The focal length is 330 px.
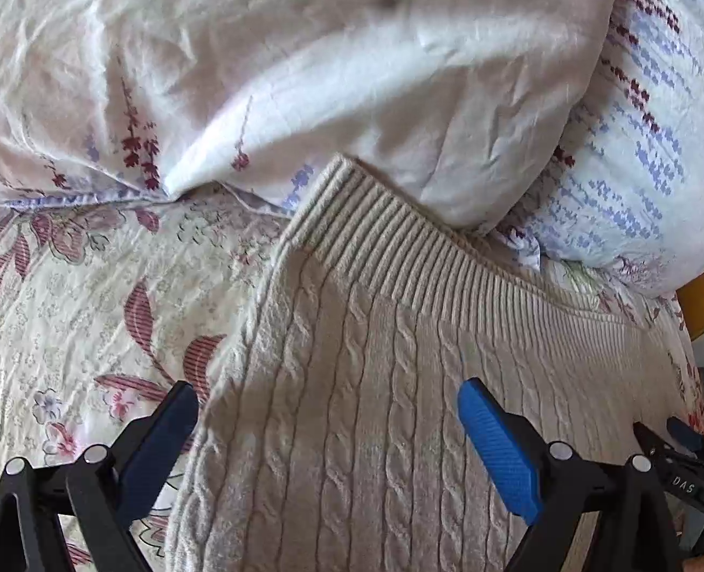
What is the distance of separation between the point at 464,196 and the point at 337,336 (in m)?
0.101

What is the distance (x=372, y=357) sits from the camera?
148 mm

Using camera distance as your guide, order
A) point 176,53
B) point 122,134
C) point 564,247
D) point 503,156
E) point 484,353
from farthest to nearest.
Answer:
point 564,247
point 484,353
point 503,156
point 122,134
point 176,53

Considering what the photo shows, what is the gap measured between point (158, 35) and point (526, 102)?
16.7 centimetres

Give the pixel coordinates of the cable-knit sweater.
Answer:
[386,428]

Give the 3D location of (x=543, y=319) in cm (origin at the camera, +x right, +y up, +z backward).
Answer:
(14.6, -2.5, -22.2)

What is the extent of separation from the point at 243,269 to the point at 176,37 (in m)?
0.126

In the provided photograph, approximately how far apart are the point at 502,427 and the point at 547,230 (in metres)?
0.217

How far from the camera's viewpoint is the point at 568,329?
232mm

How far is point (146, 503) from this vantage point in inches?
2.27

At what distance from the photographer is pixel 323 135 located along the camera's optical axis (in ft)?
0.428

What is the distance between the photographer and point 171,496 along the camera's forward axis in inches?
4.13

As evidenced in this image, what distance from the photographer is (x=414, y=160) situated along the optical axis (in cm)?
14.9

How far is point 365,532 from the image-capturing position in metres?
0.101

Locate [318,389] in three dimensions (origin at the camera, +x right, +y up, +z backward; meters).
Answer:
(-0.013, -0.042, -0.131)

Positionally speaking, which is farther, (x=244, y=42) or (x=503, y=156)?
(x=503, y=156)

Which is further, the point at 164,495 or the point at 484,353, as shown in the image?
the point at 484,353

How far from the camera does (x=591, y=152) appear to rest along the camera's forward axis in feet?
0.617
